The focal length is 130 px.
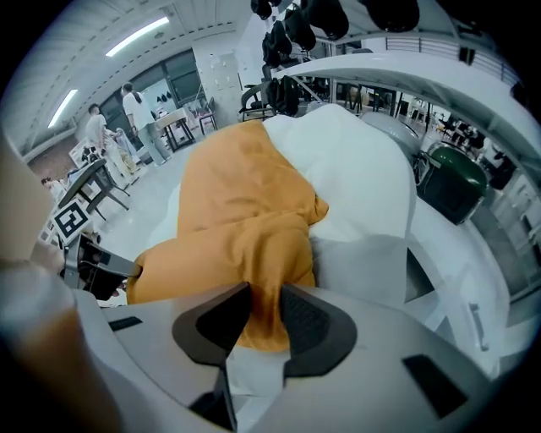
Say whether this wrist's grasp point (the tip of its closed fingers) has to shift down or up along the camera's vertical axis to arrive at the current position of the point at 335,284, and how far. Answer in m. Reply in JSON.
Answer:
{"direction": "down", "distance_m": 0.027}

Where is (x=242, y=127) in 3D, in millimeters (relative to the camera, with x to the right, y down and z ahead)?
(-90, -328, 390)

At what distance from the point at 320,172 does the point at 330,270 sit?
19.5cm

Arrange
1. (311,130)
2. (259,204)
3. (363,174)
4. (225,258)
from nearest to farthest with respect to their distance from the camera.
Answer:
(225,258), (363,174), (259,204), (311,130)

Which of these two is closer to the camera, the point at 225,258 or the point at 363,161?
the point at 225,258

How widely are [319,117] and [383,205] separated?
1.035 ft

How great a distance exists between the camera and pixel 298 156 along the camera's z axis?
315mm

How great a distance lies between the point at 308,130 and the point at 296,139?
0.149ft

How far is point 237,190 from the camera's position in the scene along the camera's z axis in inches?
10.71

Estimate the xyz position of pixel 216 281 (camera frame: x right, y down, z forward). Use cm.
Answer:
(-4.9, 5.9, 11.1)

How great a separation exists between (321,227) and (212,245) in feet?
0.60

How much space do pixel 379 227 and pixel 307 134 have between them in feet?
1.03

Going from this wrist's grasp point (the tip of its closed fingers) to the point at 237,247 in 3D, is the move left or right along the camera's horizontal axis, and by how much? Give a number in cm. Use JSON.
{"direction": "left", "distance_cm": 2.3}

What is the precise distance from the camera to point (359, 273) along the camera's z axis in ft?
0.42

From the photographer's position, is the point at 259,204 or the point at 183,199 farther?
the point at 183,199

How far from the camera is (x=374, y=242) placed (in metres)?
0.13

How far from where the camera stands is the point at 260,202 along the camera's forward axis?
0.834ft

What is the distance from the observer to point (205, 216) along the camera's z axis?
26.6cm

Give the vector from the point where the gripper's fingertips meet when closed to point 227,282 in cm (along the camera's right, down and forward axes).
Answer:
(-3.0, 0.5, 0.3)

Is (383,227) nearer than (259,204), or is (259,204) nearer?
(383,227)

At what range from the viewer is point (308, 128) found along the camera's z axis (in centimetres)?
31.6

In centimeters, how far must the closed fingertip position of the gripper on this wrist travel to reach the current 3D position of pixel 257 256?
2.1

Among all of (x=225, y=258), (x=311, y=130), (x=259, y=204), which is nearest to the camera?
(x=225, y=258)

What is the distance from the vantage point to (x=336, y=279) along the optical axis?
0.14 metres

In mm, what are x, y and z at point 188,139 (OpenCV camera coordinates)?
(-1847, -1877, 2432)

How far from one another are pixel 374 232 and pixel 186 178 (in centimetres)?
49.2

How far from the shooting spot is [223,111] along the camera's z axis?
2352 millimetres
